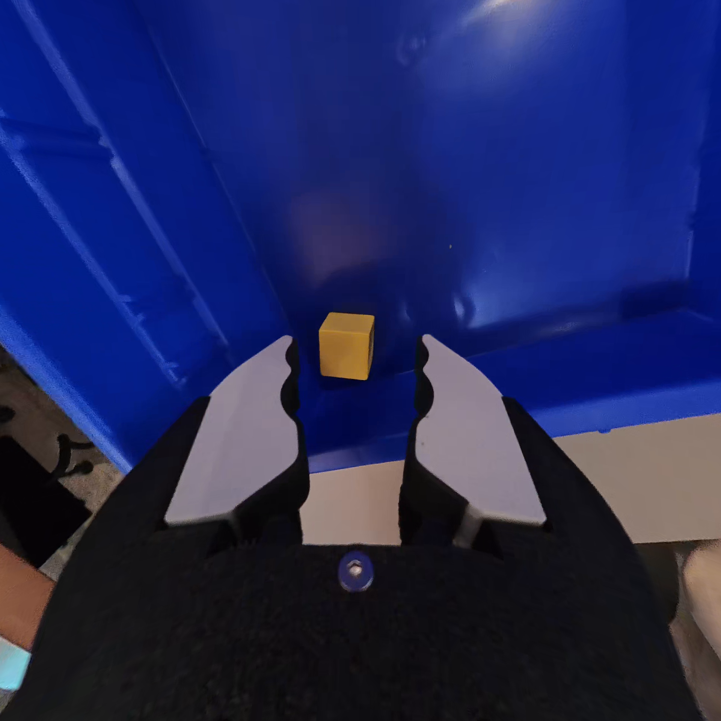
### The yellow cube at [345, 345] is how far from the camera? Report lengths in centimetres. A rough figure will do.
14

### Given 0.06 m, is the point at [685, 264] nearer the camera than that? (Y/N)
N.

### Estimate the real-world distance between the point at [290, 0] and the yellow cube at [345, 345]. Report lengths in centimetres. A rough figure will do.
13

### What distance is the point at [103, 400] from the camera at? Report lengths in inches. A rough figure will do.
3

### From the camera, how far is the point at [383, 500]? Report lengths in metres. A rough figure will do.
0.23

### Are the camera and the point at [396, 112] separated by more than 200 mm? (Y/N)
N.

